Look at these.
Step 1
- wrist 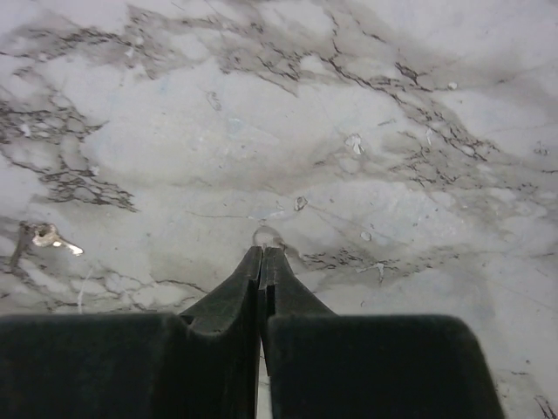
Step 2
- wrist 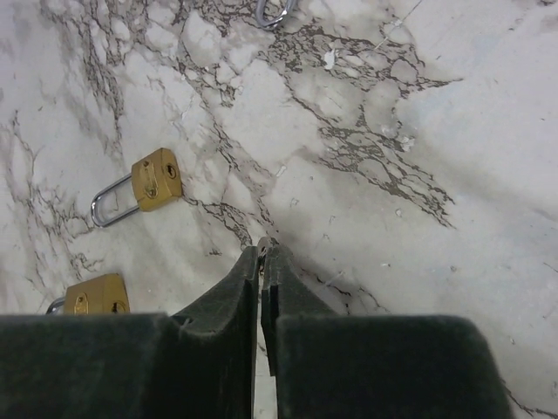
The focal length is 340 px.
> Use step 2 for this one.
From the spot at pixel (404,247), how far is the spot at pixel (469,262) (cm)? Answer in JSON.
{"value_cm": 2.4}
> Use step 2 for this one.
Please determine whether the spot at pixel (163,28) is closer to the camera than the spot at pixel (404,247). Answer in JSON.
{"value": false}
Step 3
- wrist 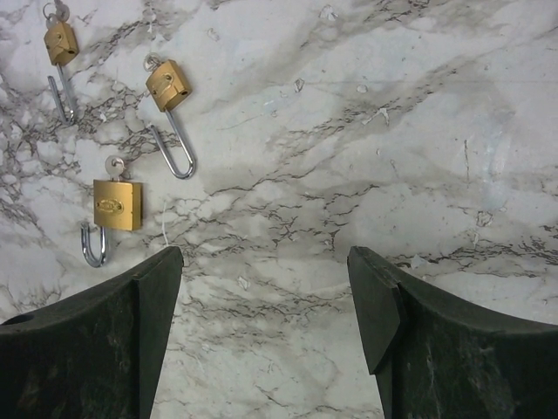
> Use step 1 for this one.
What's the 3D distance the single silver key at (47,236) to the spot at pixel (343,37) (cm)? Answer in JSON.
{"value_cm": 22.1}
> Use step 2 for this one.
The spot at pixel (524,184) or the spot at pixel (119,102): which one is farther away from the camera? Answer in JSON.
{"value": "spot at pixel (119,102)"}
